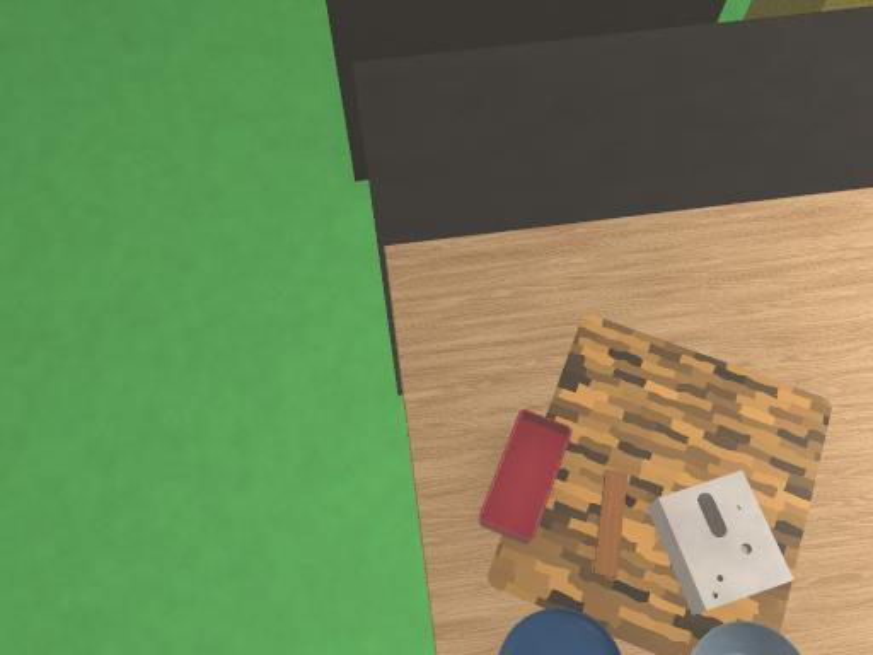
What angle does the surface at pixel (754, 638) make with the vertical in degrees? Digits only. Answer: 42
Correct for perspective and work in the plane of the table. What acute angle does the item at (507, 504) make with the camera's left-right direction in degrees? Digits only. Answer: 68
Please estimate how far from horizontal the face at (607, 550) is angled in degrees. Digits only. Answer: 0
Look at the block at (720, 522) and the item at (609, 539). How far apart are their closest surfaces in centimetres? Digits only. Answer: 3.0
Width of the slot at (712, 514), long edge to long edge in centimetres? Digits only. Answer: 2.0
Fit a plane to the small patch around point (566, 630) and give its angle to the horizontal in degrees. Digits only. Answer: 2
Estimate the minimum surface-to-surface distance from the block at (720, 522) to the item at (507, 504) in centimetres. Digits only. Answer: 12.1
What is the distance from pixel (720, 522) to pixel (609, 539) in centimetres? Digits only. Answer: 13.4
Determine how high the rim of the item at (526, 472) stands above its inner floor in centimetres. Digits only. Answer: 3.4
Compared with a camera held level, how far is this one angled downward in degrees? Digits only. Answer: 67
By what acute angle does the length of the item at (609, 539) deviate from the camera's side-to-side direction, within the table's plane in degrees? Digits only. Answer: 79
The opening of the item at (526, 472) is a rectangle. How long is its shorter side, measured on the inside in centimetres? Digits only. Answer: 6.7
